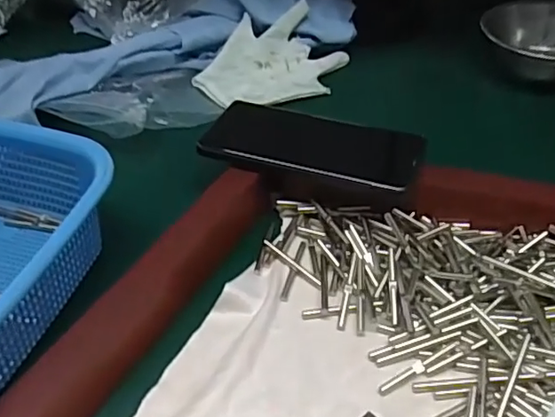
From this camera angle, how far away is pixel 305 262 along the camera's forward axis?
394mm

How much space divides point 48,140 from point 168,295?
5.65 inches

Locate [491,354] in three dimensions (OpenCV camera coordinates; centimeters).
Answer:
(12.6, 8.6, 33.5)

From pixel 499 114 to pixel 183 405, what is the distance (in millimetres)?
469

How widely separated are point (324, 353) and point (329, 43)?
1.186 ft

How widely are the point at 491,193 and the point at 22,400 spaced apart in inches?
13.06

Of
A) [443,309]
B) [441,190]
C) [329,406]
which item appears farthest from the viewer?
[441,190]

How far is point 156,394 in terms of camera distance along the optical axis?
1.054 ft

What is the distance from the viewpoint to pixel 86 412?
30.2 cm

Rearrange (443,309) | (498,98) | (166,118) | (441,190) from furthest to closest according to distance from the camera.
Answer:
(498,98) > (166,118) > (441,190) > (443,309)

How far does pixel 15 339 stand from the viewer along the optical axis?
315 millimetres

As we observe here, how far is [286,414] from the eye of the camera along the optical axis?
310 millimetres

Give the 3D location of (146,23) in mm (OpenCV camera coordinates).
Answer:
(-149, -212, 642)

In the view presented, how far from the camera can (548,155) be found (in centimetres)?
61.9

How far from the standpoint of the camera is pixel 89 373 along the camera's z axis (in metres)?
0.300

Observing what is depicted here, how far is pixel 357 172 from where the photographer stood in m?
0.457

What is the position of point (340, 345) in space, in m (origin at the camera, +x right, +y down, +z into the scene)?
(0.038, 0.083, 0.344)

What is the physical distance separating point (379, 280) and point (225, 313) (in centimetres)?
10.2

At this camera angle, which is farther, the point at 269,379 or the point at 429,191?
the point at 429,191

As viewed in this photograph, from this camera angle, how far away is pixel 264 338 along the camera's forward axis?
34.6 cm

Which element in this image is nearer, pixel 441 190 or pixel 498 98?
pixel 441 190

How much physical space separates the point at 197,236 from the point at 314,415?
13.3 centimetres

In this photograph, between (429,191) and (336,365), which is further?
(429,191)
